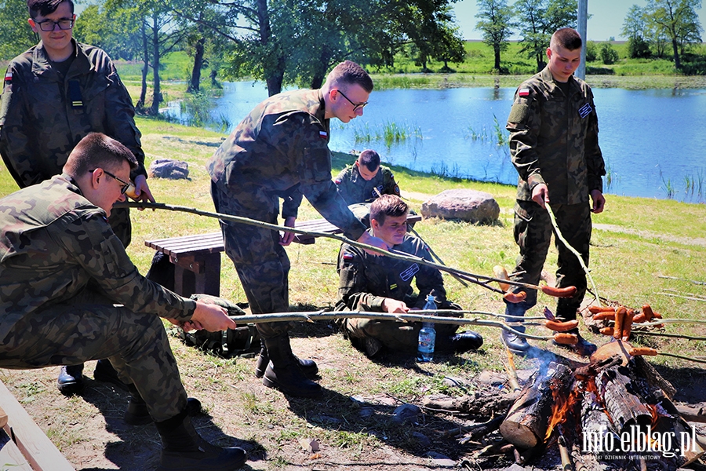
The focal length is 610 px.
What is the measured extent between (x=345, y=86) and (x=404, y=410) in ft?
6.75

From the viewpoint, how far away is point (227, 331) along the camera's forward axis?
15.4ft

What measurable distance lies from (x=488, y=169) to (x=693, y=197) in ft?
17.6

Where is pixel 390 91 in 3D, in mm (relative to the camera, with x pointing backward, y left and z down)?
(-41000, -2511, -9700)

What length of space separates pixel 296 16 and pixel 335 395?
16418 millimetres

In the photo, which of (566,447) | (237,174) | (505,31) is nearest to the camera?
(566,447)

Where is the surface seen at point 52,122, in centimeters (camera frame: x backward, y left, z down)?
(-375, 186, -69)

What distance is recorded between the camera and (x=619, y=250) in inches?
313

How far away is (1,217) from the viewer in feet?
8.51

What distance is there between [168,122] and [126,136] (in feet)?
74.9

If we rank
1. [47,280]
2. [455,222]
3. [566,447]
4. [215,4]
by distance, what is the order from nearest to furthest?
[47,280] < [566,447] < [455,222] < [215,4]

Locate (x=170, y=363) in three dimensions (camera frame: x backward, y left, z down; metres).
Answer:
(-2.97, 0.89, 0.63)

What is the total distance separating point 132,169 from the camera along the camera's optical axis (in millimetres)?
3035

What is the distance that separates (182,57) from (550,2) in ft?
133

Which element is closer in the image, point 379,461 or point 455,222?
point 379,461

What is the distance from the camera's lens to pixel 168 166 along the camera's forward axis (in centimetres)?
1202

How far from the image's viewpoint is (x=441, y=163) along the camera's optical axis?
58.0 feet

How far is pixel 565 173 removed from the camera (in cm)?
480

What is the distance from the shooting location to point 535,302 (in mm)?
5141

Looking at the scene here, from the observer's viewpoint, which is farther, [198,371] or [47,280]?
[198,371]

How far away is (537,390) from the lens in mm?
3314

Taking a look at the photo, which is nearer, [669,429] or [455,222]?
[669,429]

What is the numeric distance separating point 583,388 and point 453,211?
6.17 meters
